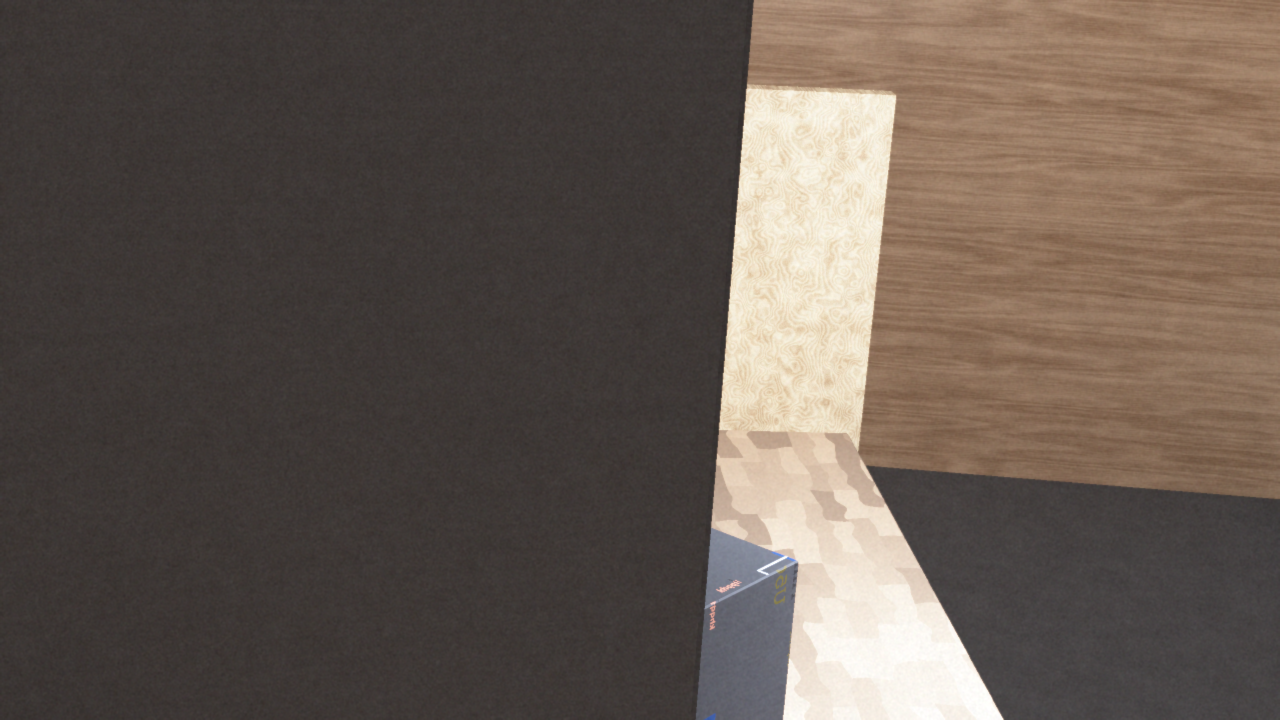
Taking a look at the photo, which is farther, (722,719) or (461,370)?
(722,719)

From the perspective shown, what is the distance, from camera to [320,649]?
62.5cm

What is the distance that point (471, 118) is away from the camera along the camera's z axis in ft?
1.906

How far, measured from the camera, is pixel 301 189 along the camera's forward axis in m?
0.572

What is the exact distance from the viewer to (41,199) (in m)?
0.549

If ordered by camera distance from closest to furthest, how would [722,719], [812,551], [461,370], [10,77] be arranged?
1. [10,77]
2. [461,370]
3. [722,719]
4. [812,551]

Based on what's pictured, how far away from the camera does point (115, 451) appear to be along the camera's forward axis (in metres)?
0.581

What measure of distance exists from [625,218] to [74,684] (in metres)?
0.236

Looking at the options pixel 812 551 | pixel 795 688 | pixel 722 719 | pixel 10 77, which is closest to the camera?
pixel 10 77

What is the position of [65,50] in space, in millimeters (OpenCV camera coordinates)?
(-167, -90, 538)

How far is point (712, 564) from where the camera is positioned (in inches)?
33.80

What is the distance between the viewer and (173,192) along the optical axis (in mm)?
560

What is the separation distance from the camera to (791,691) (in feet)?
3.906

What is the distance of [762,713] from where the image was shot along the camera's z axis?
0.879 meters

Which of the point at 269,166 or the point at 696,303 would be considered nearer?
the point at 269,166

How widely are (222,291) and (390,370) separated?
0.198ft

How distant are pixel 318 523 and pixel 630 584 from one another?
0.376 feet

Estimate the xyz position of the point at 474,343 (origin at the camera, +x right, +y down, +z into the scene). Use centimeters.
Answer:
(-5.4, -0.5, 60.6)

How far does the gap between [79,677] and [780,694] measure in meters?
0.384

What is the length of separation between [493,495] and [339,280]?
0.308 feet

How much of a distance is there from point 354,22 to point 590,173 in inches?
3.58

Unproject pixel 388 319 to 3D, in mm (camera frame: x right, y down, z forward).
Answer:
(-81, -13, 594)

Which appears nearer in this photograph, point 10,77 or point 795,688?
point 10,77
